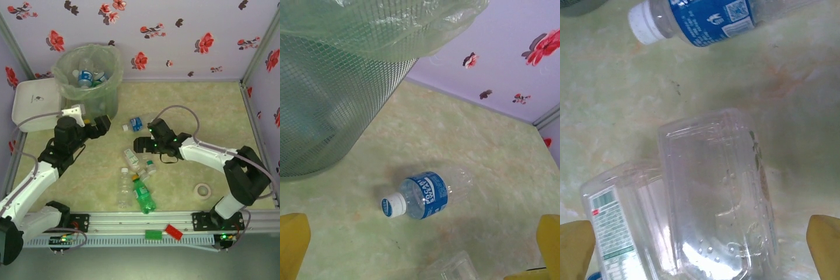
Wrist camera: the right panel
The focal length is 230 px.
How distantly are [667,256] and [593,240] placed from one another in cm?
5.8

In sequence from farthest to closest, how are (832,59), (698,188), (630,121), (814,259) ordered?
(630,121) > (832,59) > (698,188) > (814,259)

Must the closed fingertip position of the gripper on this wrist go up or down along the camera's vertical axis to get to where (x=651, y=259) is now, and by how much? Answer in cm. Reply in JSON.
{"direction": "down", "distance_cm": 3.5}

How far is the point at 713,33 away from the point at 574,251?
0.146m

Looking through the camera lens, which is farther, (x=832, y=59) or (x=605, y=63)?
(x=605, y=63)

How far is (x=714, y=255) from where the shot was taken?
4.56 inches

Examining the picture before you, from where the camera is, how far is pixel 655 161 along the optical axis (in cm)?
20.4

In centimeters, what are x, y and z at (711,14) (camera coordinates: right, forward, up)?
(0.7, 14.2, 7.9)

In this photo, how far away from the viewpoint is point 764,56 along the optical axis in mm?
174

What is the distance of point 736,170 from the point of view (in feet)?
0.394

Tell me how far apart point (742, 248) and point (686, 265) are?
32 millimetres

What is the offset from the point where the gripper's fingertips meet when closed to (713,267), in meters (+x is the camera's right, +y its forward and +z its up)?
(0.007, 0.023, -0.029)

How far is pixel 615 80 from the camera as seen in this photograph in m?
0.235

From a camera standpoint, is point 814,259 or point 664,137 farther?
point 664,137

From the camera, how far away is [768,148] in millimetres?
167

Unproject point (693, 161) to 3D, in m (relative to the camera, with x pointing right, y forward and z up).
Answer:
(-0.004, 0.126, -0.012)

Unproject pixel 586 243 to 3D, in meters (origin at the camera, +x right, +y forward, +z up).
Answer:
(-0.045, 0.088, -0.041)

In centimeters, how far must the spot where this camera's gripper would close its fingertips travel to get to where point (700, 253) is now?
3.4

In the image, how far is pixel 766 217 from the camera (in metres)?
0.123

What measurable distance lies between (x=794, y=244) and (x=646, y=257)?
0.321 ft

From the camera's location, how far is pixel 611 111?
0.233 m

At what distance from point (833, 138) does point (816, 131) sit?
0.011 meters

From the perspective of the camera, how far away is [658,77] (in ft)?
0.698

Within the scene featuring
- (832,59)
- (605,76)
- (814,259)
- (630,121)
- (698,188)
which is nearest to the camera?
(814,259)

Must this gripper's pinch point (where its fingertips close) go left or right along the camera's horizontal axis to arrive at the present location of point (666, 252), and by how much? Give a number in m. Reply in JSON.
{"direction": "left", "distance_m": 0.021}

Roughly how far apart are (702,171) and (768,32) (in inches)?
4.88
